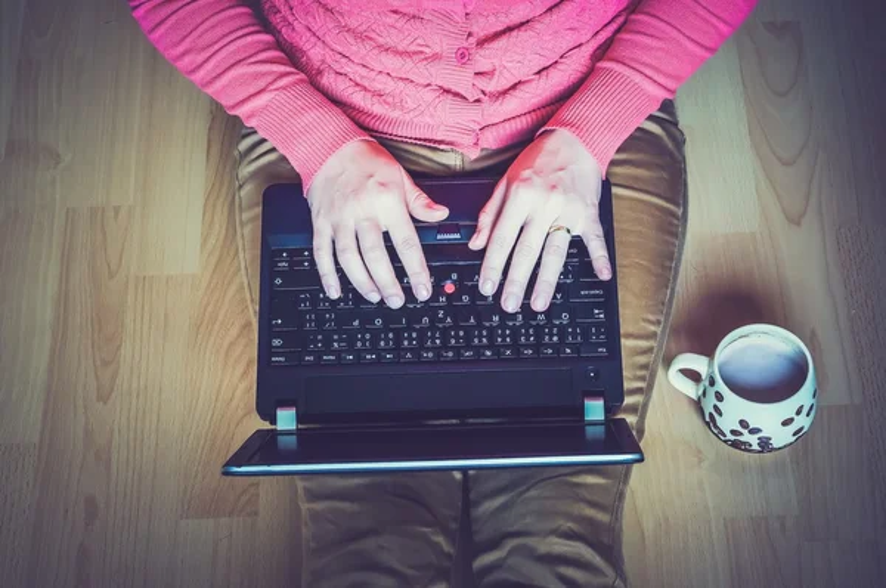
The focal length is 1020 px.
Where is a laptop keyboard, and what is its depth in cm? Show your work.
Location: (433, 316)
Endpoints: (270, 316), (604, 313)
Apparent size = sqrt((604 - 270)^2 + (316 - 313)^2) = 334 px
Actual size: about 25.5 cm
Depth = focal length * actual size / apparent size = 1020 * 25.5 / 334 = 77.9 cm
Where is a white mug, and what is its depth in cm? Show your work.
Location: (753, 387)
Endpoints: (671, 367), (817, 404)
Apparent size = sqrt((817 - 671)^2 + (404 - 367)^2) = 151 px
Actual size: about 12.4 cm
Depth = focal length * actual size / apparent size = 1020 * 12.4 / 151 = 83.8 cm
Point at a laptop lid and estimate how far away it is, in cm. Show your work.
Location: (434, 448)
Endpoints: (231, 457), (635, 442)
Apparent size = sqrt((635 - 231)^2 + (457 - 442)^2) = 404 px
Actual size: about 29.4 cm
Depth = focal length * actual size / apparent size = 1020 * 29.4 / 404 = 74.2 cm
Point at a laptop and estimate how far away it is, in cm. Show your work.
Location: (431, 358)
Endpoints: (257, 352), (620, 370)
Apparent size = sqrt((620 - 257)^2 + (370 - 352)^2) = 363 px
Actual size: about 27.7 cm
Depth = focal length * actual size / apparent size = 1020 * 27.7 / 363 = 77.8 cm
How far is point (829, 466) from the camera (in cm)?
92.1
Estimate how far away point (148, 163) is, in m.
1.04
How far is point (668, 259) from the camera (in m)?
0.86
